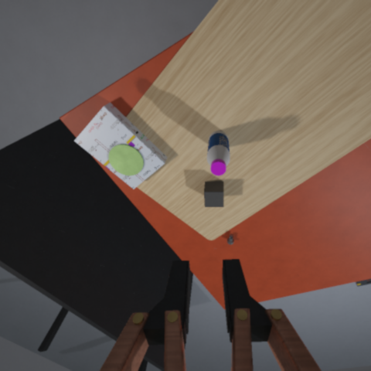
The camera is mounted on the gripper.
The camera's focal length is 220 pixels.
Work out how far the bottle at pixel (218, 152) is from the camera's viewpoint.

approximately 436 mm

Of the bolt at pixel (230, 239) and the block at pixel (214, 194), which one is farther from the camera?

the bolt

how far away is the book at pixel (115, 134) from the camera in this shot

approximately 531 mm

